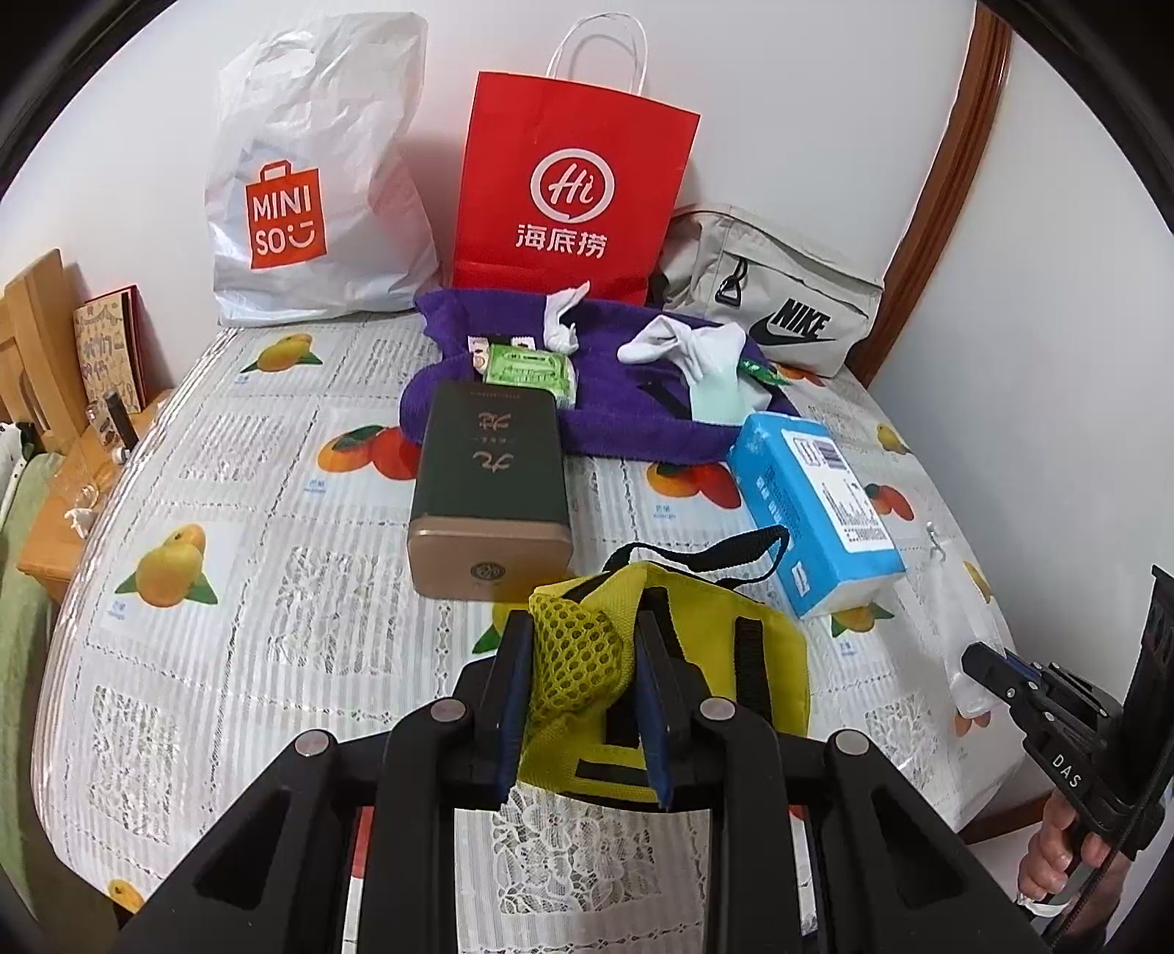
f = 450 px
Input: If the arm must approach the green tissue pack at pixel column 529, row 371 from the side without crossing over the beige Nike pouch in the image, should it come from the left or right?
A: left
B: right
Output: A
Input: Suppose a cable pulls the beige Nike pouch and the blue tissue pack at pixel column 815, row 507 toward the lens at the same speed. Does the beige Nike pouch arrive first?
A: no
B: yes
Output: A
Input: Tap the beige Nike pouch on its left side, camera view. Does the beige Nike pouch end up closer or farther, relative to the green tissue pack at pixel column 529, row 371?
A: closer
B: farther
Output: B
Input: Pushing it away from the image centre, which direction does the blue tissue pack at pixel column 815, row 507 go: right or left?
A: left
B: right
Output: B
